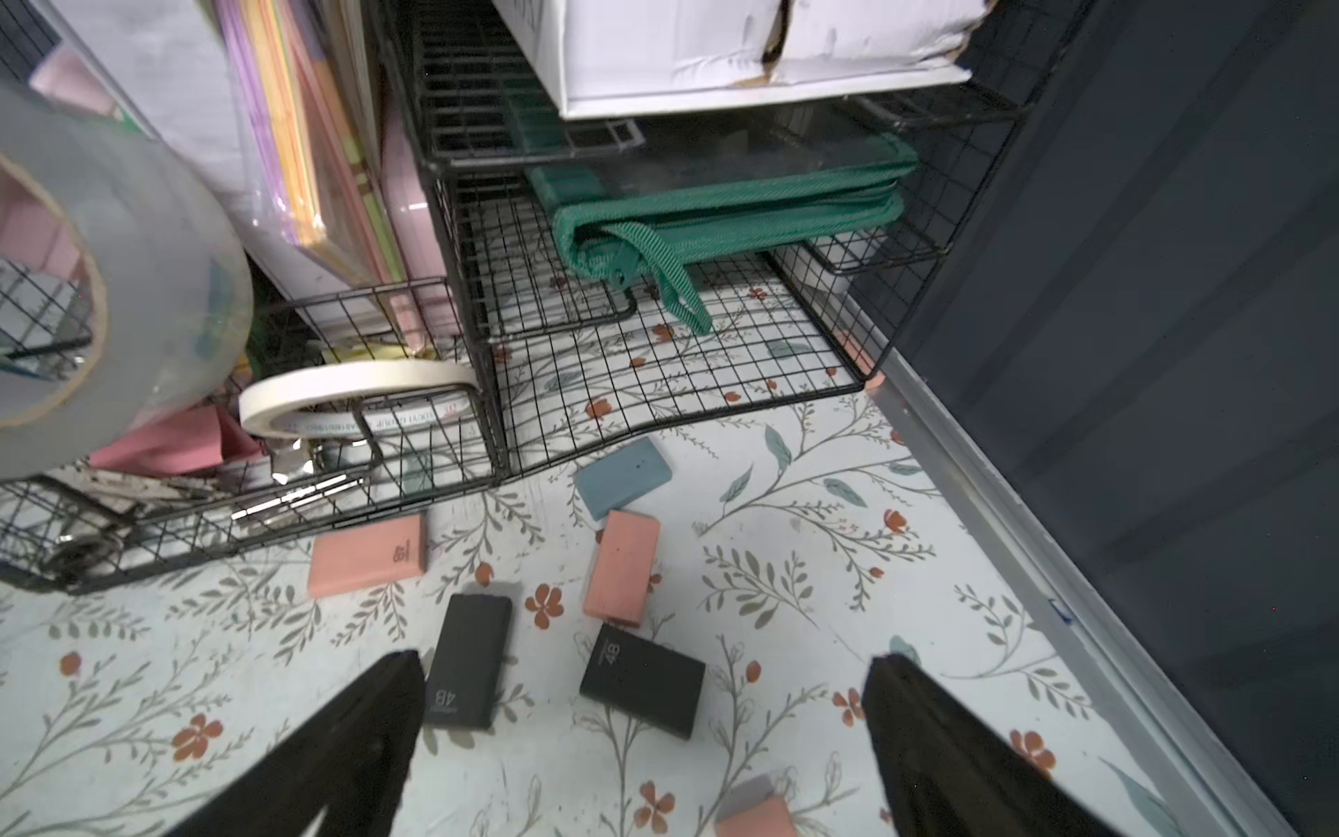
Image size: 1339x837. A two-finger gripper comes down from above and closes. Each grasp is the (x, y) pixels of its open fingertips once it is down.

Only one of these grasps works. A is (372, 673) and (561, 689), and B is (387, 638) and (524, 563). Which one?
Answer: A

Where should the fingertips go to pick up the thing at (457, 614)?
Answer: [[411, 661], [530, 664]]

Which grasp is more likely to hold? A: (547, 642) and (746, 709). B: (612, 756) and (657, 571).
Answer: A

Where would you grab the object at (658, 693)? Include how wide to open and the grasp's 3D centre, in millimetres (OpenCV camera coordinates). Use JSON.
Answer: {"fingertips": [[562, 591], [669, 621]], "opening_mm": 48, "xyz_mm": [-15, 79, 202]}

